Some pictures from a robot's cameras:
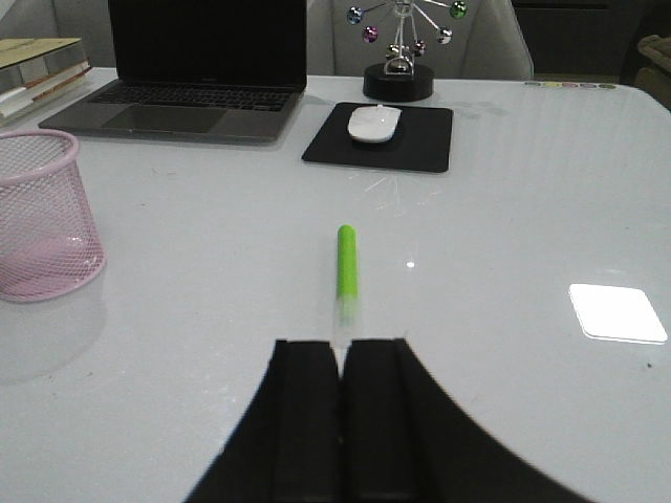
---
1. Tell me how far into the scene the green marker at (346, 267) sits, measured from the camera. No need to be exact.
It's 39 centimetres away.
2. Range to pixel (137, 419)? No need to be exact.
Its depth is about 29 centimetres.
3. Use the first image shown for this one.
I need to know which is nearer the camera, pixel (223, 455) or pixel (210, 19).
Pixel (223, 455) is in front.
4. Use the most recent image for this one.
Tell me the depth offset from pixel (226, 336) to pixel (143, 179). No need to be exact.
Depth difference is 20 centimetres.
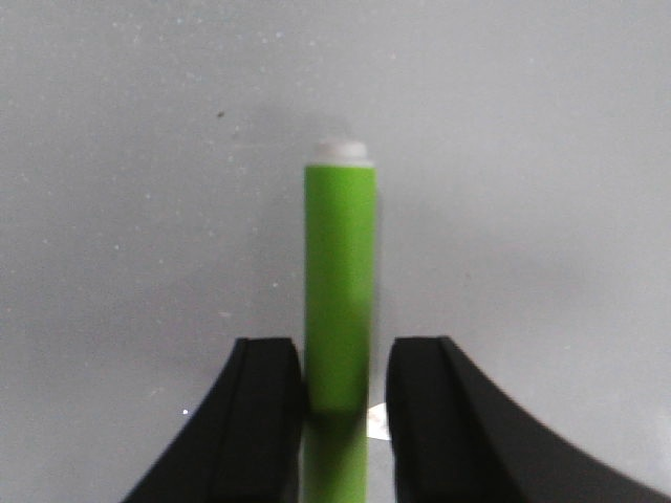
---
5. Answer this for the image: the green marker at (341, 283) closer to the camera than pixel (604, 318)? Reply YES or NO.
YES
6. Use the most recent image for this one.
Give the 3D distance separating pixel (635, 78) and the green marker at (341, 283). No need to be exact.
I get 8 centimetres.
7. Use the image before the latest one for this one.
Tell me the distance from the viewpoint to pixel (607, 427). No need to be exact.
Its depth is about 29 centimetres.
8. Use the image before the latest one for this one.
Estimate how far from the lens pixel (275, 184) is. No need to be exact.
Approximately 53 centimetres.
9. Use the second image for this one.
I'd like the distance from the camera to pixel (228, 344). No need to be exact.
Its depth is about 12 centimetres.
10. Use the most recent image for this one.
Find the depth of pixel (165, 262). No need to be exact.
12 centimetres.
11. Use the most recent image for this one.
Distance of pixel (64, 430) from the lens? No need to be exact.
It's about 12 centimetres away.
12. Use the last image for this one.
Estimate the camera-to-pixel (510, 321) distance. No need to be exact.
That's 13 centimetres.
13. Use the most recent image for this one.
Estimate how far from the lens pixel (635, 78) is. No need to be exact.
The camera is 12 centimetres from pixel (635, 78).
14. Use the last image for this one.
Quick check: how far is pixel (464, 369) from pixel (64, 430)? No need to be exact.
10 centimetres
